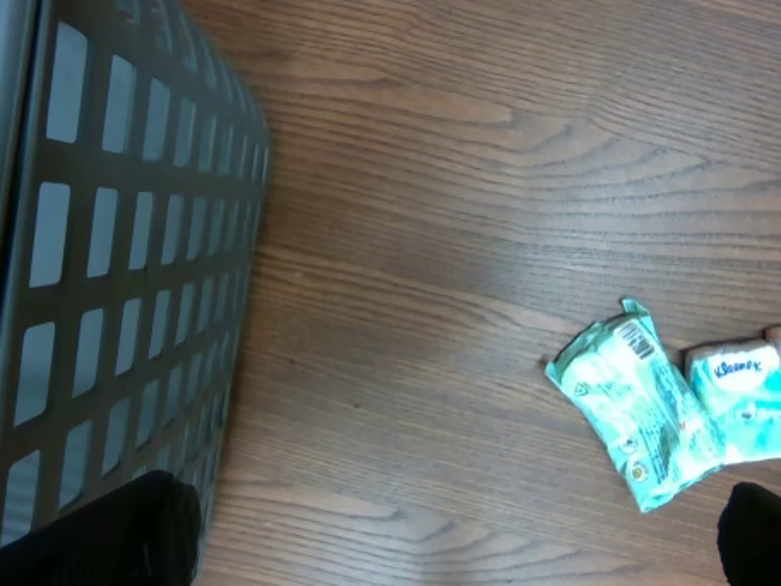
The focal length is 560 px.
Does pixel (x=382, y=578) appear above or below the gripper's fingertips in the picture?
below
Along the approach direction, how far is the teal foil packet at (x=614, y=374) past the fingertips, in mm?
233 mm
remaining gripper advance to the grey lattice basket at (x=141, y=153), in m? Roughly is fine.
0.11 m
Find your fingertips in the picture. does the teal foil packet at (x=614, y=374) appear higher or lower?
higher
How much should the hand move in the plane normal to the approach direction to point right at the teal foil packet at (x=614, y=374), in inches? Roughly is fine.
4 in to the right / 5 in down
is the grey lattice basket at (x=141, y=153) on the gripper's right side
no
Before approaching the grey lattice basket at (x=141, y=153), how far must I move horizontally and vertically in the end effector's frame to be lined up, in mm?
97 mm to the left / 40 mm up
